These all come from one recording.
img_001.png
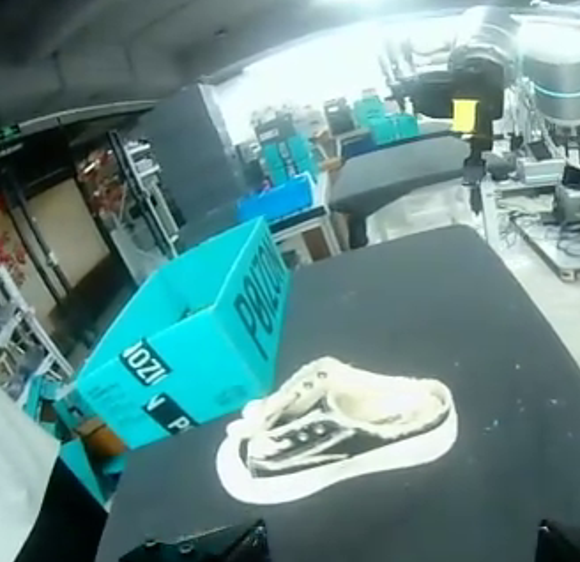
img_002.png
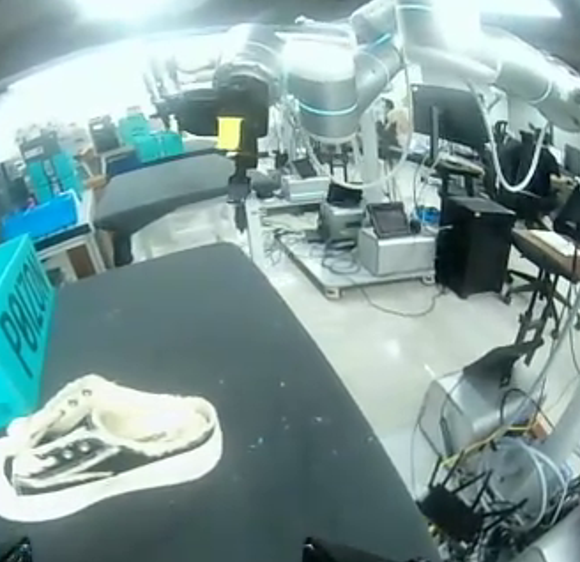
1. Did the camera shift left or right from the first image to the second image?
right
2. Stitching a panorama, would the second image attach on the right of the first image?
yes
